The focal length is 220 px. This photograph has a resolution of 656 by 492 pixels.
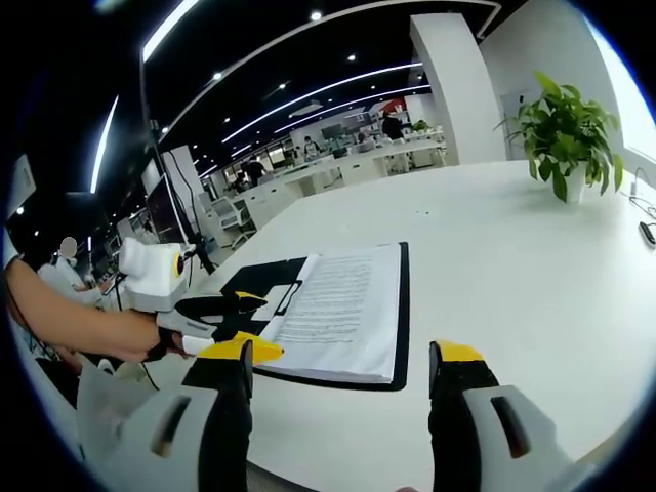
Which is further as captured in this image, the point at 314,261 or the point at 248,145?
the point at 248,145

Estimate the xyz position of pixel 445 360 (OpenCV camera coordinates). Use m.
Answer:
(0.068, 0.069, 0.110)

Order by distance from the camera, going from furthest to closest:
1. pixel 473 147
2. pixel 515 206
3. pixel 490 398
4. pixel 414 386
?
pixel 473 147, pixel 515 206, pixel 414 386, pixel 490 398

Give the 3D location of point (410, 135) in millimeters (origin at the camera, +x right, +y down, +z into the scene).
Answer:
(1724, -2671, 4320)

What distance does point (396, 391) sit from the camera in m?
0.189

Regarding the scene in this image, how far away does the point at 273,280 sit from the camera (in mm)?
491

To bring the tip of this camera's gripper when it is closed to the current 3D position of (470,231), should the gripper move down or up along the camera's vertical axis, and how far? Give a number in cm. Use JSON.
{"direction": "up", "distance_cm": 10.3}

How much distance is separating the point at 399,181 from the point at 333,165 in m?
1.910

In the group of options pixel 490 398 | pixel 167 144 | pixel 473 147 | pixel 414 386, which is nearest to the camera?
pixel 490 398

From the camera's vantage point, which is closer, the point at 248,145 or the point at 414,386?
the point at 414,386

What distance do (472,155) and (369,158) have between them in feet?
4.388

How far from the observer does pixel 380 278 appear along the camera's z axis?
361 mm

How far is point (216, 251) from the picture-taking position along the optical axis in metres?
3.462

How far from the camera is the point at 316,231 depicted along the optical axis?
684 millimetres

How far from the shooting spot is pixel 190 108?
2.349m

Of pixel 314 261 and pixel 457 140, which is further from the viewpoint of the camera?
pixel 457 140

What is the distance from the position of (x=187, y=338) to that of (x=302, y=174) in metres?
2.842

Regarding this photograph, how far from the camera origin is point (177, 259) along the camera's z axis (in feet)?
0.627

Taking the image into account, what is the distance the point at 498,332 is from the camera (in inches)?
7.64

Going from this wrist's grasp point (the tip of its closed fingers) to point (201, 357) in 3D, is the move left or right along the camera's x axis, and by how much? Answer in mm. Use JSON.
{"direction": "left", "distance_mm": 91}

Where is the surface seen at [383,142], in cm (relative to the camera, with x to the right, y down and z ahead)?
(73.0, -165.5, 298.2)

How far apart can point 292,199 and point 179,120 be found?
281.2 cm

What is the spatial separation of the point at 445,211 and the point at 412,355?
41.8cm

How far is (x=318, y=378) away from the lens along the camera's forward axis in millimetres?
231

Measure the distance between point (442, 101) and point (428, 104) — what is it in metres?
4.364

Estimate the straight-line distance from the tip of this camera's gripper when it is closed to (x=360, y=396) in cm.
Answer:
12.4

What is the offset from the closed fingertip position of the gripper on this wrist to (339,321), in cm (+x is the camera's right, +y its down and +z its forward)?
(0.1, 4.0, 17.5)
